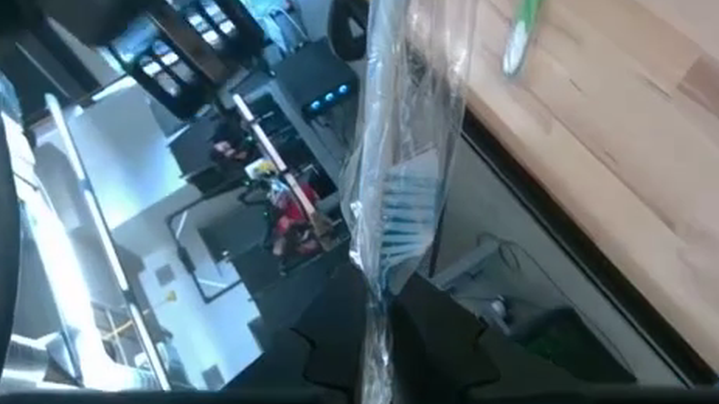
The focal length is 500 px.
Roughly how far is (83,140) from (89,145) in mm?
86

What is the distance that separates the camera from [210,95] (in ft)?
0.722

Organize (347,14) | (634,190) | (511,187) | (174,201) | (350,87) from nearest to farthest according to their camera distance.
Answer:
1. (634,190)
2. (511,187)
3. (347,14)
4. (350,87)
5. (174,201)

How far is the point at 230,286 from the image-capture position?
386.9cm

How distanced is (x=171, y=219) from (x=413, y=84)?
421.7 centimetres

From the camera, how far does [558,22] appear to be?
337mm

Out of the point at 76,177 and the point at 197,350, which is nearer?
the point at 197,350

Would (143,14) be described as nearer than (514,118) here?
Yes

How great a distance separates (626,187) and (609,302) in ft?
0.412

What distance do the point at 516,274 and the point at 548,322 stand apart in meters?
0.433

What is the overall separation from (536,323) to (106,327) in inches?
119.61

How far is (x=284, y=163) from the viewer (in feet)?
12.228

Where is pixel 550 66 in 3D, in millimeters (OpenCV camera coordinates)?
(138, -99, 369)

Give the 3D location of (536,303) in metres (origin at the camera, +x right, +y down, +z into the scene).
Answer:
(1.074, 0.619, 3.148)

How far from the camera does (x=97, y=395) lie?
0.113 feet

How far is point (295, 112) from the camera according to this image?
12.539 feet

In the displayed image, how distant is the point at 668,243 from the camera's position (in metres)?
0.366

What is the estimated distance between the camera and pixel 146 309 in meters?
3.848

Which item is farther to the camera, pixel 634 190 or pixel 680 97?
pixel 634 190

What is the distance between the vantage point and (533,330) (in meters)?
2.803

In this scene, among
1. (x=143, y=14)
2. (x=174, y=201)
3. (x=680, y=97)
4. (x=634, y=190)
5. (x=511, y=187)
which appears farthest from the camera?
(x=174, y=201)

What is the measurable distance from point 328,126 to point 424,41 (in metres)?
4.074

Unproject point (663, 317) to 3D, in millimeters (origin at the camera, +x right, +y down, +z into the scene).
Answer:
(247, 94, 423)
